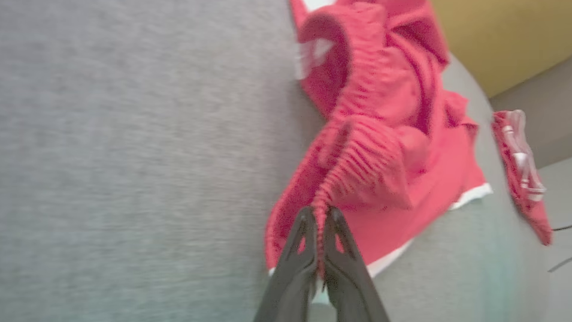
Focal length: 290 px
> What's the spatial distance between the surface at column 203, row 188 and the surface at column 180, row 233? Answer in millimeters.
21 millimeters
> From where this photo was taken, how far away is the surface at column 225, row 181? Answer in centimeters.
13.1 centimeters
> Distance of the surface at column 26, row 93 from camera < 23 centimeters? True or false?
true
